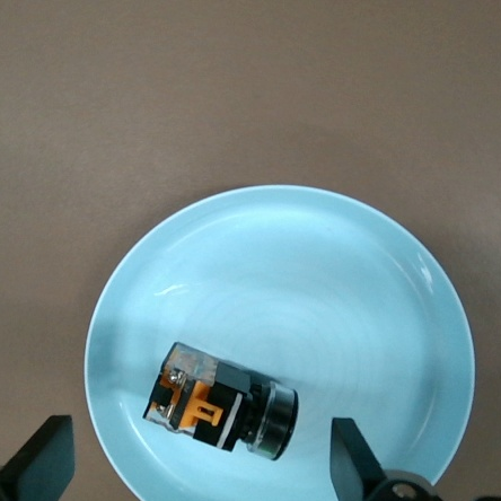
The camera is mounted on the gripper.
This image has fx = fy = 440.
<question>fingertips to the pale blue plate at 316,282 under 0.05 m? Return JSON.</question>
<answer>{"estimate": false}</answer>
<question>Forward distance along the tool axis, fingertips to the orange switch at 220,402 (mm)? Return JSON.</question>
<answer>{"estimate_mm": 32}</answer>
